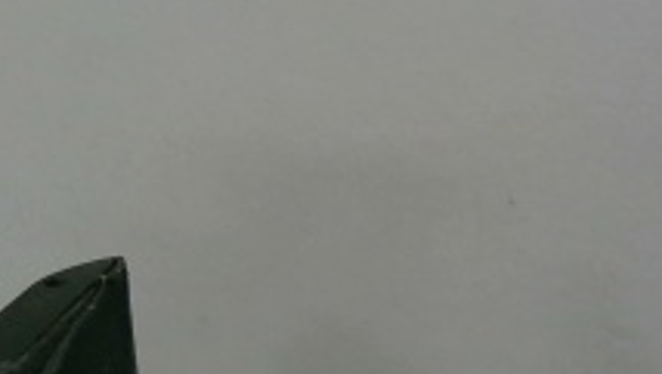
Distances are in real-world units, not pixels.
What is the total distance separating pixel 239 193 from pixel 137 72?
5.1 cm

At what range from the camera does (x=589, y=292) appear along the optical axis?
0.138 metres

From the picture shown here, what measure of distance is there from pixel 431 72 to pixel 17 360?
0.138 metres

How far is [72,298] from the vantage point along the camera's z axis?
79 millimetres

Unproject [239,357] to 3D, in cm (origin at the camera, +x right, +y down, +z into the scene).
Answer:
(-1.8, 3.3, 12.9)

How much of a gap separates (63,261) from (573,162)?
0.119m

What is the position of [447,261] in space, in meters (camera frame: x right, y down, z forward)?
(0.025, 0.016, 0.143)

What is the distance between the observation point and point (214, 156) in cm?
16.3

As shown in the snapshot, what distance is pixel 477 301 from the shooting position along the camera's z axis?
137mm

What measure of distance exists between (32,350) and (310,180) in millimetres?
95

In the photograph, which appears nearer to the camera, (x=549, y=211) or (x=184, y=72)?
(x=549, y=211)

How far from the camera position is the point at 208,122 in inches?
6.71

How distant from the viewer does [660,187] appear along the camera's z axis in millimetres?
156

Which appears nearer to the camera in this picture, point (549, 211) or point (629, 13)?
point (549, 211)

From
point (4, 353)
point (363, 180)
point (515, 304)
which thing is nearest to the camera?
point (4, 353)

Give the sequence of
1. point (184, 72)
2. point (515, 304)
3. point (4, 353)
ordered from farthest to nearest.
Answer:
point (184, 72) > point (515, 304) > point (4, 353)

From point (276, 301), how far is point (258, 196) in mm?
28

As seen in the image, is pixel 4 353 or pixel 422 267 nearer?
pixel 4 353

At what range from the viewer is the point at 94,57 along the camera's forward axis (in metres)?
0.187

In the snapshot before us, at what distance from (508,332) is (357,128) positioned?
0.209 ft

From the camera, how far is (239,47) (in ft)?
0.620

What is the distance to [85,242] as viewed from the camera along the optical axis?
14.7cm

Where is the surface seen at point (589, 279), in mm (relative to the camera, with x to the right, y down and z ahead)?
(55, 20, 140)
